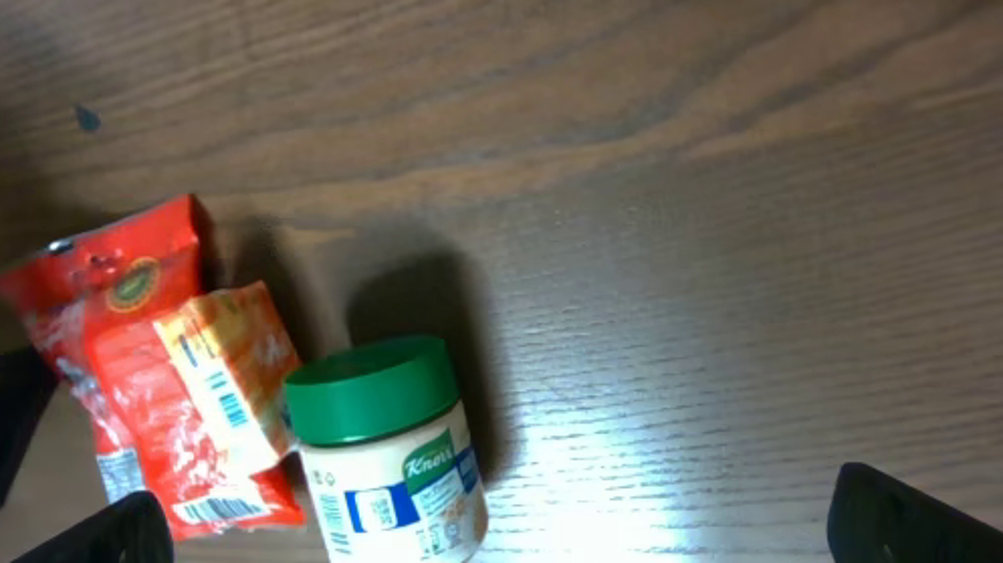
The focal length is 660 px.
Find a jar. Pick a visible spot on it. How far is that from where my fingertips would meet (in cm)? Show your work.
Where the fingertips would meet: at (481, 536), depth: about 9.5 cm
Jar: at (374, 400), depth: about 23.1 cm
Ahead = object depth - fingertip depth = 23.1 - 9.5 = 13.6 cm
Right of the fingertips: about -3.8 cm
Down from the fingertips: about 0.2 cm
Total distance = sqrt(ahead^2 + right^2 + down^2) = sqrt(13.6^2 + (-3.8)^2 + 0.2^2) = 14.1 cm
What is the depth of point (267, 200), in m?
0.29
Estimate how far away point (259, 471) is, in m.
0.27
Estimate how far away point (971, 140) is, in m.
0.22
